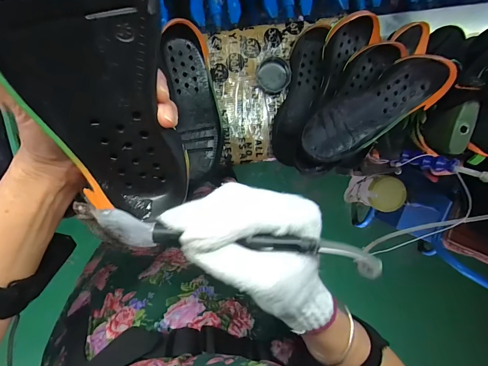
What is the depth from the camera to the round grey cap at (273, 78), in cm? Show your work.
Opposite edges: (273, 56), (273, 95)
Actual span across the line of sight ≈ 7.0 cm
Span in pixels = 95 - 56 = 39 px
Focal length ≈ 290 px
Distance from the camera = focal length × actual span / span in pixels = 290 × 7.0 / 39 = 52.1 cm
